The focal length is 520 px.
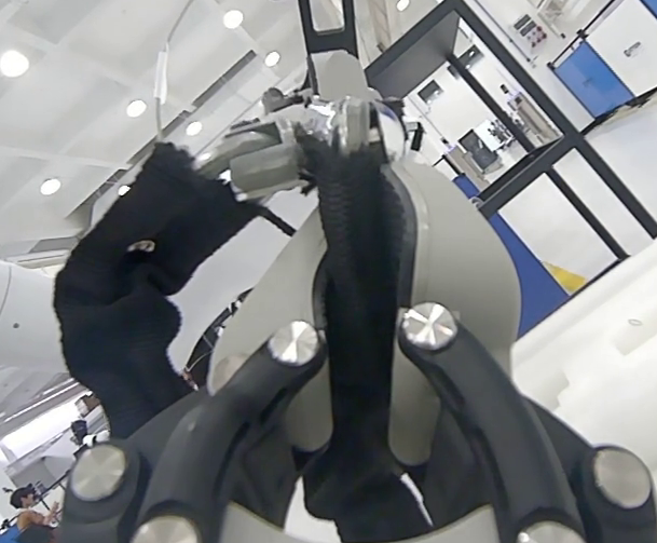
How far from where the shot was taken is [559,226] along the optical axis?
315.6 centimetres

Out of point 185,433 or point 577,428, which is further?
point 577,428

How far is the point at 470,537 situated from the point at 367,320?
5.0 centimetres

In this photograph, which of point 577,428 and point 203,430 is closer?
point 203,430

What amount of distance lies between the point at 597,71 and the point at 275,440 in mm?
5188

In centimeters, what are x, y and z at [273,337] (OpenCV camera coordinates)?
(-1.0, 1.1, 9.1)

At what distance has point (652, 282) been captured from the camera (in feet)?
1.380

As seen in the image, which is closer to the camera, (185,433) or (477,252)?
(185,433)

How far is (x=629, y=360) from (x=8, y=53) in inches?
225.09

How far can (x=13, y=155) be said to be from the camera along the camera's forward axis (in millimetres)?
5788

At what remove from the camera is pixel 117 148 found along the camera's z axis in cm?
678.9

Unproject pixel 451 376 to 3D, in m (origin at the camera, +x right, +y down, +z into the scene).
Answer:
(0.019, 0.017, 0.082)

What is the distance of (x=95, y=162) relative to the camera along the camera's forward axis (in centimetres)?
666.1

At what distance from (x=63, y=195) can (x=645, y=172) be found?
6.634 m

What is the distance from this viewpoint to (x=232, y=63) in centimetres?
640.8

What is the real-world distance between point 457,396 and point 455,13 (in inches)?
36.73

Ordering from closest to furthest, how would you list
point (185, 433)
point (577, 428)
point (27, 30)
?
point (185, 433) → point (577, 428) → point (27, 30)

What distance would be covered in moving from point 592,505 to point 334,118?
86 mm

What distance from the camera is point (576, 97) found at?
15.437 ft

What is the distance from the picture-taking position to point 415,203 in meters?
0.104

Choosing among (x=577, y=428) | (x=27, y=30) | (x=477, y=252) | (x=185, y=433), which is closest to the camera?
(x=185, y=433)

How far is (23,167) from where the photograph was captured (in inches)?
238.85

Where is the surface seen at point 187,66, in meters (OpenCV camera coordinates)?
(-1.764, -2.476, 6.177)
